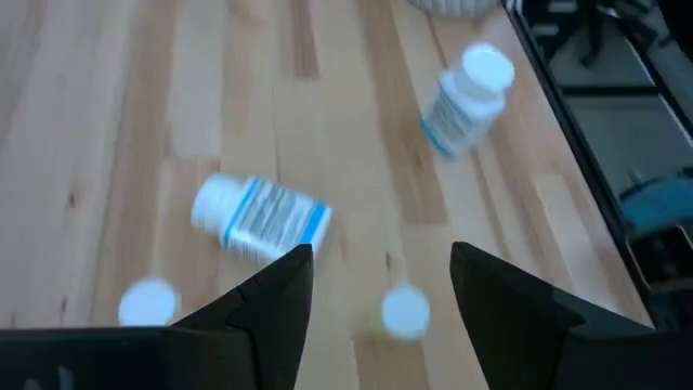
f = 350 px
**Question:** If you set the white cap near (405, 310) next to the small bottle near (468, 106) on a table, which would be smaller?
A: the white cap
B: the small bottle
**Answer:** A

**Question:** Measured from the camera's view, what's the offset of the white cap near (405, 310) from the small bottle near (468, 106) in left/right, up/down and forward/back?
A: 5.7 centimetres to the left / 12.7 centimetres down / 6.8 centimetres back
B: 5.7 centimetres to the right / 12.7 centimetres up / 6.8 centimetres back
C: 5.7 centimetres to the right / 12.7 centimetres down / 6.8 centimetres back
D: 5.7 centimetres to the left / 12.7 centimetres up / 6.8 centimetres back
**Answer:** A

